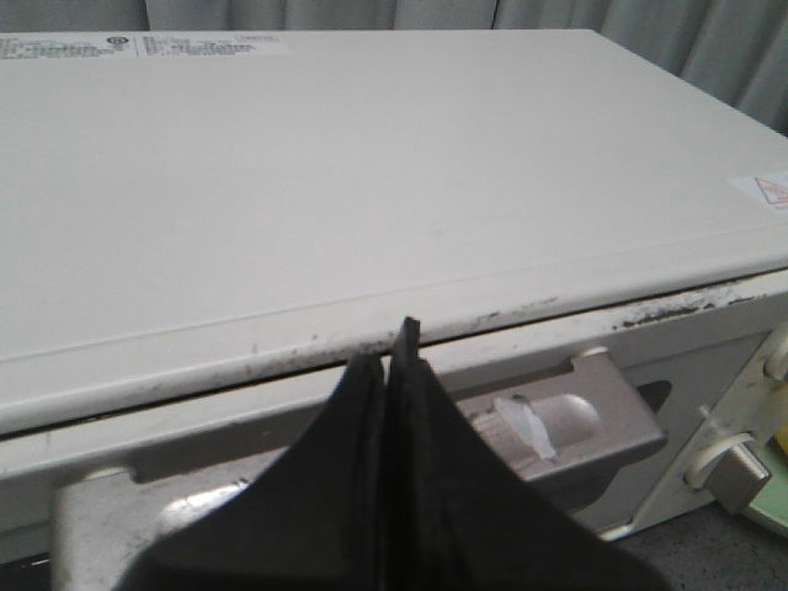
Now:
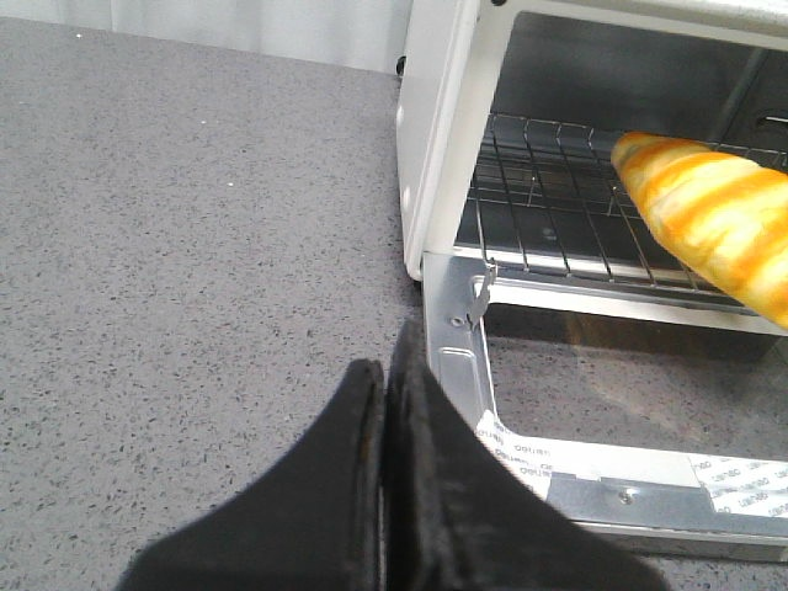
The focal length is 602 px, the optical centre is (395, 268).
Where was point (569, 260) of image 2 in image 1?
out of view
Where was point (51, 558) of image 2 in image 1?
out of view
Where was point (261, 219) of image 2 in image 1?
out of view
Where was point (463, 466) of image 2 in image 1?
on the gripper
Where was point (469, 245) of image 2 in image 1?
out of view
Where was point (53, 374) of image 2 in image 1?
out of view
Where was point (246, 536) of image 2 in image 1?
on the gripper
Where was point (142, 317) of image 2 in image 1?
out of view
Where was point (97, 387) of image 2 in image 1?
out of view
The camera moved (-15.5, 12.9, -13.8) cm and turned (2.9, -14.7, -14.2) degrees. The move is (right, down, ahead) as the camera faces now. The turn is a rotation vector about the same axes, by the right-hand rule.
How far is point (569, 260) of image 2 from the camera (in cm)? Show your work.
Same point in image 1: out of view, so can't triangulate
Depth ≈ 37.3 cm
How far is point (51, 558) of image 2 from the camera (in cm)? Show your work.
Same point in image 1: out of view, so can't triangulate
Depth ≈ 23.7 cm
